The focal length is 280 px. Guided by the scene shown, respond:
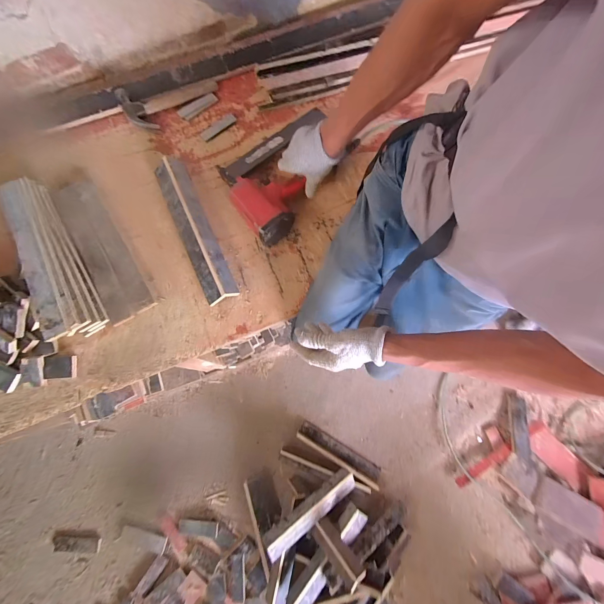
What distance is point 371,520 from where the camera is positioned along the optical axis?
108.3cm

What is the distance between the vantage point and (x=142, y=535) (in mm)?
1147

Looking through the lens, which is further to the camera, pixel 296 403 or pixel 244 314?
pixel 296 403

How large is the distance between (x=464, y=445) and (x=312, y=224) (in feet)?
3.983

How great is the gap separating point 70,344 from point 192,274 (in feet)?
1.012

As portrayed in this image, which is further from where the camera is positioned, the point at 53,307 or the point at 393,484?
the point at 393,484

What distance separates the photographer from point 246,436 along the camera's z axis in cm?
122.1

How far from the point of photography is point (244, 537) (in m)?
1.165

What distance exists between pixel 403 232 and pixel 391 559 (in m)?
1.303

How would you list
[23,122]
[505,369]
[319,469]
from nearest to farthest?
1. [505,369]
2. [23,122]
3. [319,469]

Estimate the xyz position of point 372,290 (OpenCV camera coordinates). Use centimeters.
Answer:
(14.9, -2.4, 58.7)

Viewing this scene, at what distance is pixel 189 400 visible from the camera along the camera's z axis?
124.9 cm

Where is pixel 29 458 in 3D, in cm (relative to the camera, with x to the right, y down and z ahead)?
(-116.0, 66.6, 119.1)

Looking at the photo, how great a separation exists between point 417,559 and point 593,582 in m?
0.634

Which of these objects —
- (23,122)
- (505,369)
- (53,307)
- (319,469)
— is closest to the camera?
(505,369)

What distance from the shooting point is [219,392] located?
4.117ft

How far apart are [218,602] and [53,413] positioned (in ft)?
3.562

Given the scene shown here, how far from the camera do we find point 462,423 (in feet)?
4.134

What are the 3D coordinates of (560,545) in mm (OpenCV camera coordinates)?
(1035, 974, 1119)

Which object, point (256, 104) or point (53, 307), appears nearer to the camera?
point (53, 307)

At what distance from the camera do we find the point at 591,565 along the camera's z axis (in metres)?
1.093

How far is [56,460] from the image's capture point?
1.186 m

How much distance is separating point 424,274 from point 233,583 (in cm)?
138.4
